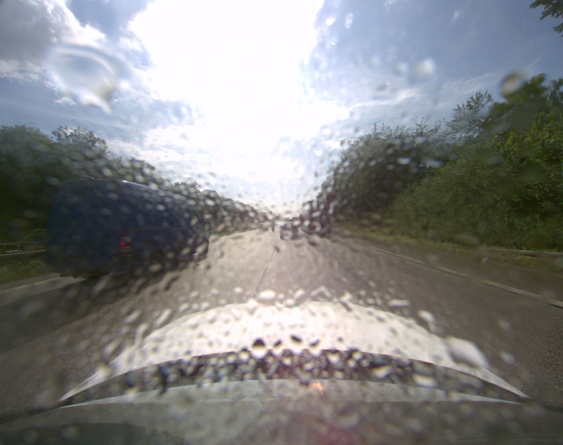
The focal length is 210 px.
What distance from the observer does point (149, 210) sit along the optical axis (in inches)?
230

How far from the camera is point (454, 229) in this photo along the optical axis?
43.9ft

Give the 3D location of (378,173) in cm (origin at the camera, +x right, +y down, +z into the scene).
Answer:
(1287, -654, 2919)

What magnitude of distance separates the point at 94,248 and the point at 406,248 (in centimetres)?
1277

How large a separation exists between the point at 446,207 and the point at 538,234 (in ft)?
19.4

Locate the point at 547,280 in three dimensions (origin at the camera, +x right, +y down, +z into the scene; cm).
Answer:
(655, 145, 525)

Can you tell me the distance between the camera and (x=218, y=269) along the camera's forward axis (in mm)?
7175

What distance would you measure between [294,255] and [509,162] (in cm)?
1294

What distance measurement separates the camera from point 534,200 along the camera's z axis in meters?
10.1

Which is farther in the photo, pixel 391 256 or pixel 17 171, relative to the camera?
pixel 17 171

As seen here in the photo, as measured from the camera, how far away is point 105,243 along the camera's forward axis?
172 inches

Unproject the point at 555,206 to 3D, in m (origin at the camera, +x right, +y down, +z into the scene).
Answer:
(11.89, -0.62, 9.26)

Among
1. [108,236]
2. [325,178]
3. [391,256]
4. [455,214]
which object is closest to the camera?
[108,236]

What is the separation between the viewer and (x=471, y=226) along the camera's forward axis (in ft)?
40.7

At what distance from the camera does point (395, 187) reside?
1313 inches

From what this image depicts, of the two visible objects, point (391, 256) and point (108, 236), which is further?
point (391, 256)

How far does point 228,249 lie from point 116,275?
7.49 m

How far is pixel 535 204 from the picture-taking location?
9.83 meters

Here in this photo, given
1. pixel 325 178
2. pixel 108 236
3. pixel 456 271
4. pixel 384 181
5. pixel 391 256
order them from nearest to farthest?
pixel 108 236, pixel 456 271, pixel 391 256, pixel 384 181, pixel 325 178

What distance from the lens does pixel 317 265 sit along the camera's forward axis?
742 centimetres

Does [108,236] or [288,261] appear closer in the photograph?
[108,236]

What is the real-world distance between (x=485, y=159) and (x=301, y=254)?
1339cm

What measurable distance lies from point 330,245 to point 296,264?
6.56 metres
